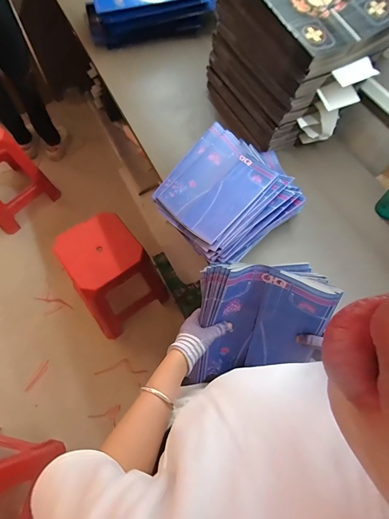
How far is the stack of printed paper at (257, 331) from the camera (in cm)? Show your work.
Edges: (200, 307), (337, 307)
Real size ≈ 25.8 cm
Apparent size = 337 − 200 = 137 px
Focal length ≈ 300 px
Depth = focal length × real size ÷ apparent size = 300 × 25.8 ÷ 137 = 56.5 cm
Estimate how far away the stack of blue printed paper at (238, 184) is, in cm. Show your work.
Edges: (185, 238), (276, 155)
Real size ≈ 33.4 cm
Apparent size = √((276 − 185)² + (238 − 155)²) = 123 px
Depth = focal length × real size ÷ apparent size = 300 × 33.4 ÷ 123 = 81.5 cm
